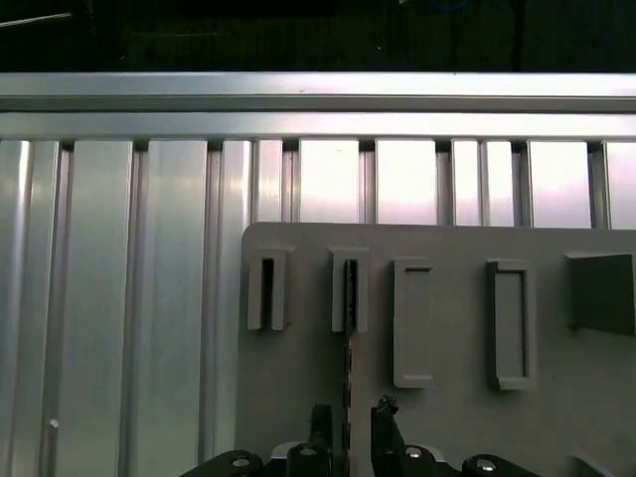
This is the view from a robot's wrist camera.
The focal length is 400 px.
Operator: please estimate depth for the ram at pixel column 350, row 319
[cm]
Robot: 16.9 cm
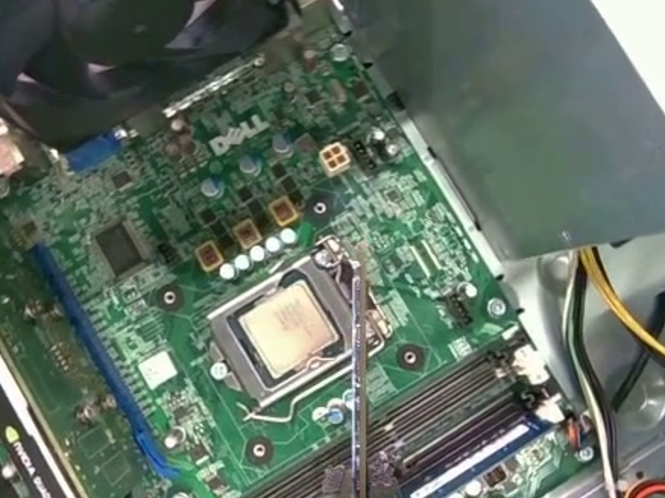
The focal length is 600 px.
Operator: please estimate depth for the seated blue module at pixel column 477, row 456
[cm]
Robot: 24.1 cm
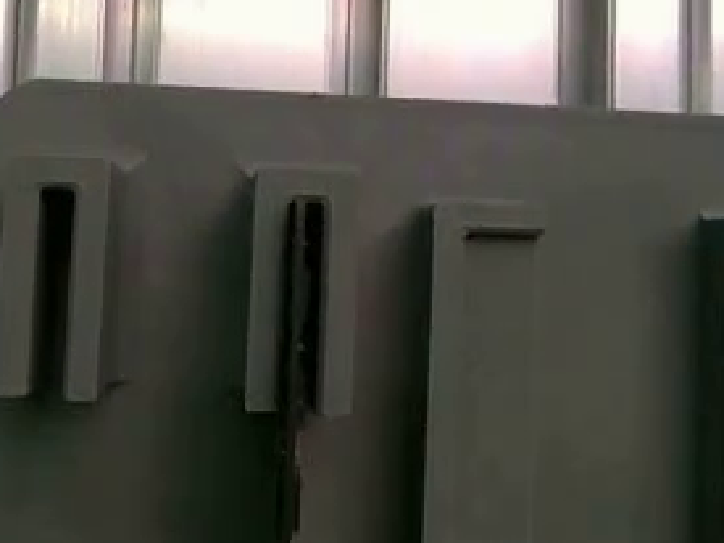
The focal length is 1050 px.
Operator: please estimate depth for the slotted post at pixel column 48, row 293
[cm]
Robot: 15.0 cm
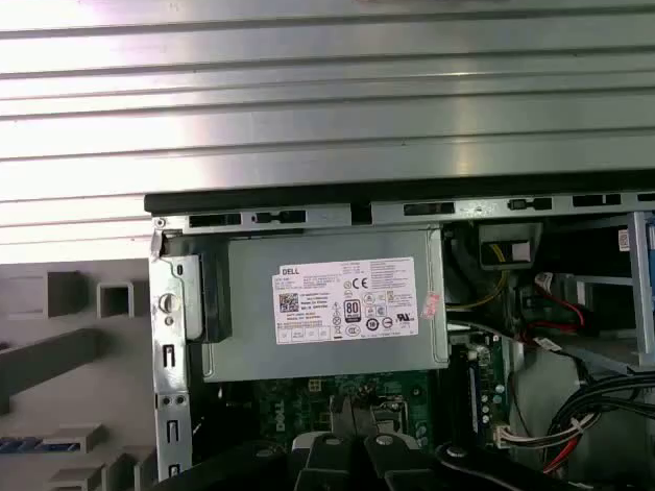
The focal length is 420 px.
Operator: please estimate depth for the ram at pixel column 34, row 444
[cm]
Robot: 34.5 cm
